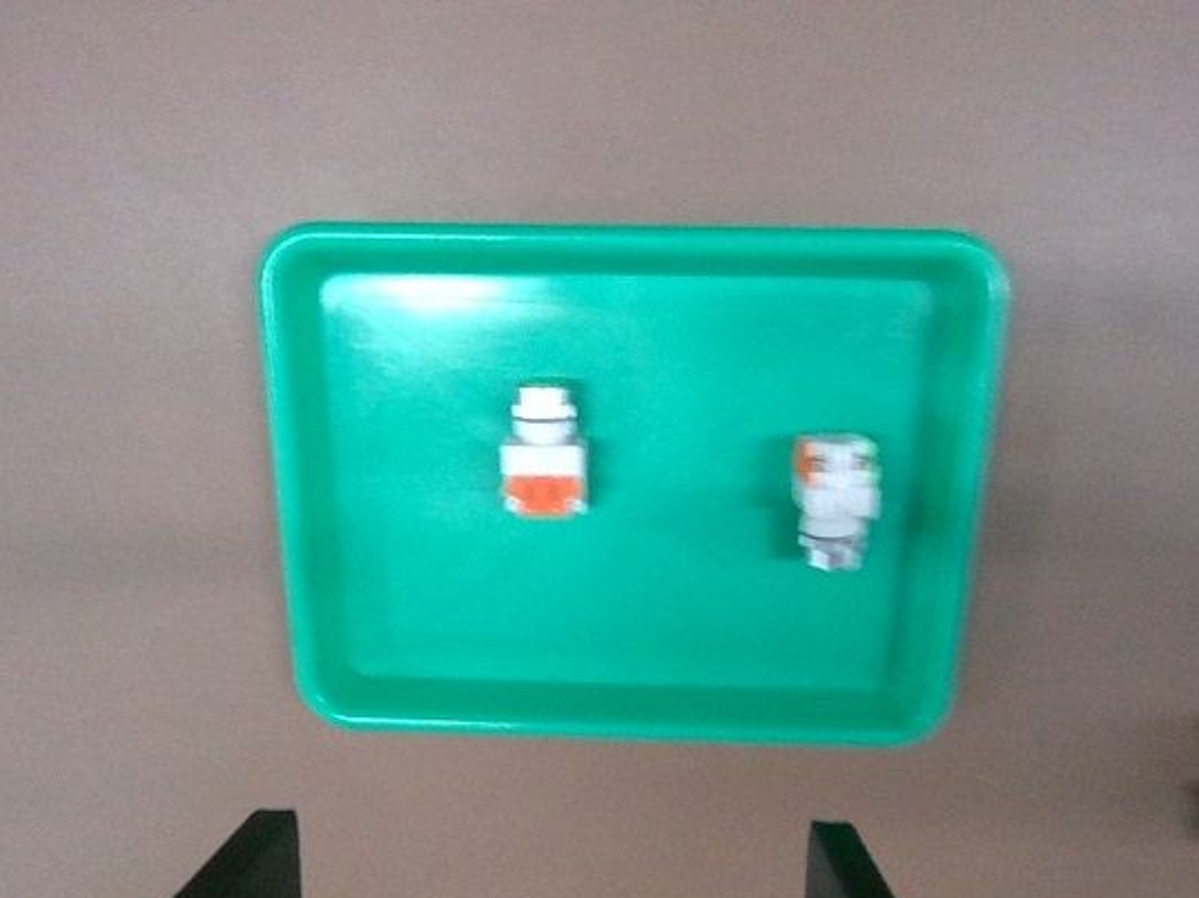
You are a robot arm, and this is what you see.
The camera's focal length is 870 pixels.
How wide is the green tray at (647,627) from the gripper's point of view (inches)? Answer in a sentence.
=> The green tray at (647,627) has a width of 13.3 inches.
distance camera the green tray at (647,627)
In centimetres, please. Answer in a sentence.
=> Along the camera's viewing axis, the green tray at (647,627) is 45.9 centimetres out.
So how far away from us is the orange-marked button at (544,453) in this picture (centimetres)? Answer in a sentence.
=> The orange-marked button at (544,453) has a depth from the camera of 40.0 centimetres.
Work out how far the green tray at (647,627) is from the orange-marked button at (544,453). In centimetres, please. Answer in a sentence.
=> As the crow flies, the green tray at (647,627) to the orange-marked button at (544,453) is 11.5 centimetres.
